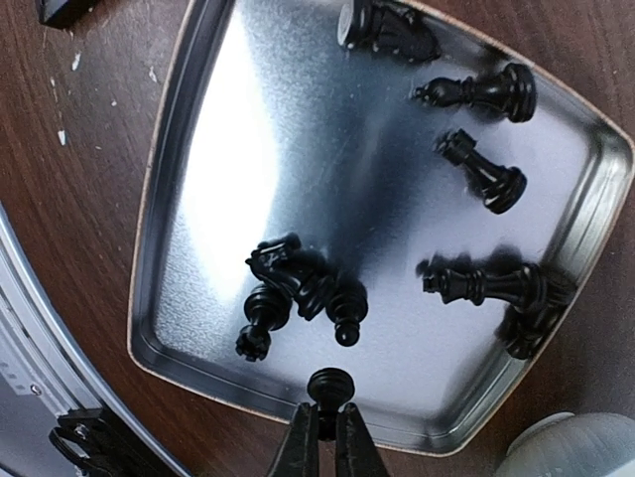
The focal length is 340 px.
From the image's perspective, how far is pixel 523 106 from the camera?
0.083 metres

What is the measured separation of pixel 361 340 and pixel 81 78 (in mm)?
160

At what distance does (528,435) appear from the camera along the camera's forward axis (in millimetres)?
149

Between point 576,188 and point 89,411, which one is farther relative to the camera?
point 89,411

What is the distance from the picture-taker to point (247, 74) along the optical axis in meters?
0.101

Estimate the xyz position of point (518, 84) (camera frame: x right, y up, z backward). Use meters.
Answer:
(0.058, 0.044, -0.081)

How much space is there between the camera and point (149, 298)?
0.130 metres

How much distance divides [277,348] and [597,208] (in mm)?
146

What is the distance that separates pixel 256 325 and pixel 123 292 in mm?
74

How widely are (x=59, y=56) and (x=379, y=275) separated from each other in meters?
0.163

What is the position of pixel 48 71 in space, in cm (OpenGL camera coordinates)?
(-11.9, 7.2, -10.0)

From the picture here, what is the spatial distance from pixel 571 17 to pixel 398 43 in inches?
3.05

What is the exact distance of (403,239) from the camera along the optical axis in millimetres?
119

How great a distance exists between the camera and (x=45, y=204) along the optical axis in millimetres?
122

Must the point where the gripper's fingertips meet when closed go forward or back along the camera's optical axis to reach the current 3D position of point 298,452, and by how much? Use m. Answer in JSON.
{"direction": "back", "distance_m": 0.027}

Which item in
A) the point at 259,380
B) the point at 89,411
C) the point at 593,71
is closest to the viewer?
the point at 593,71

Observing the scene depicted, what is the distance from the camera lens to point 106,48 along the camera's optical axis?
0.321 ft

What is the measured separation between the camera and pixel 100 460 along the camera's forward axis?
0.190m

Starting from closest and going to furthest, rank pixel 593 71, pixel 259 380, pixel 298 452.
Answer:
pixel 298 452 < pixel 593 71 < pixel 259 380

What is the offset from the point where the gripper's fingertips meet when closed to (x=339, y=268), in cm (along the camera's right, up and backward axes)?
(0.5, 4.2, -3.2)

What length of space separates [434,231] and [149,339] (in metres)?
0.133

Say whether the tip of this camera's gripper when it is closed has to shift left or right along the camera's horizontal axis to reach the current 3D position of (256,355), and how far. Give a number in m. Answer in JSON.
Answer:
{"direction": "left", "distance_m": 0.023}

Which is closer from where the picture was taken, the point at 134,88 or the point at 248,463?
the point at 134,88

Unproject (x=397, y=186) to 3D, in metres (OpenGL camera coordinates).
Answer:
(0.025, 0.017, -0.112)

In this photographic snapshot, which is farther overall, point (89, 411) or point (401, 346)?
point (89, 411)

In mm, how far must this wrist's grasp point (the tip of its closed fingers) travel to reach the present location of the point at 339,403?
5

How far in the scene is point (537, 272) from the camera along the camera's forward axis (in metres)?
0.104
